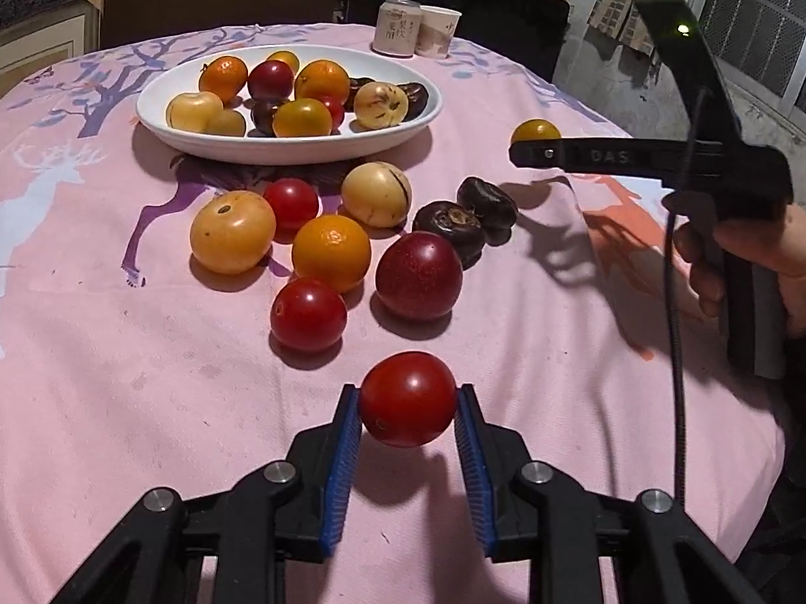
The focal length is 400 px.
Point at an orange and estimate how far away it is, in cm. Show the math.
Pixel: (330, 247)
Opposite edges: (296, 235), (368, 265)
Size in pixels = √((368 − 296)² + (265 − 235)²) = 78 px
Real size ≈ 3.4 cm
Depth = focal length × real size ÷ size in pixels = 400 × 3.4 ÷ 78 = 17.4 cm
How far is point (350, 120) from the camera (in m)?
0.30
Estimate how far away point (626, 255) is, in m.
0.26
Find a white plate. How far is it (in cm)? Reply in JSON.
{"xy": [257, 150], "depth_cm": 20.9}
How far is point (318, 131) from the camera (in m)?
0.24
